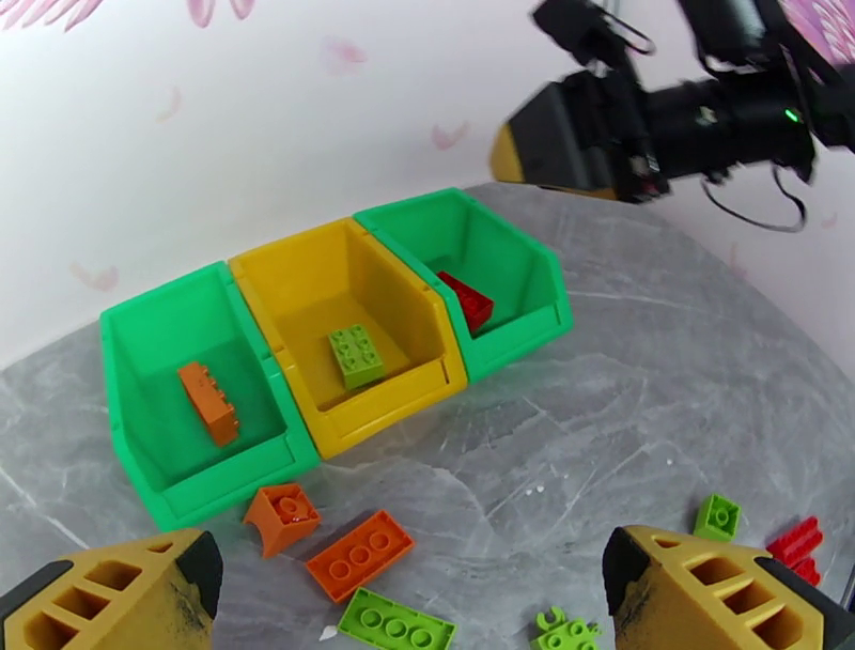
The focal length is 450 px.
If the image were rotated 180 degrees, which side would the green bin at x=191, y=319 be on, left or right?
Right.
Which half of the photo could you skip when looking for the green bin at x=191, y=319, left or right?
Right.
